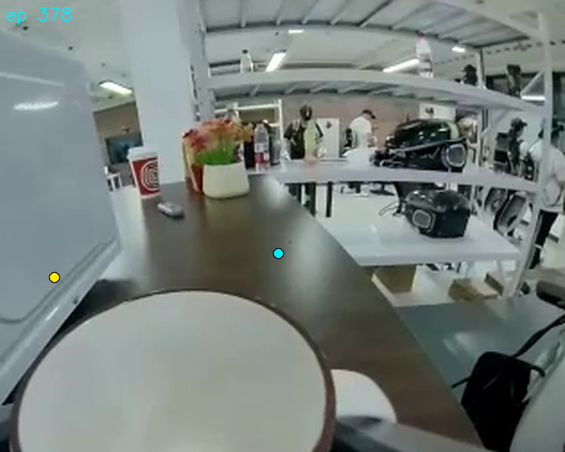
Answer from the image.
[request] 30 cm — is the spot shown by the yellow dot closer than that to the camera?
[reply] yes
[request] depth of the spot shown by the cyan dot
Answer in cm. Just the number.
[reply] 31.2
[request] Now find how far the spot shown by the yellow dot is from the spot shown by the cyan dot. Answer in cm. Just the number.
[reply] 23.0
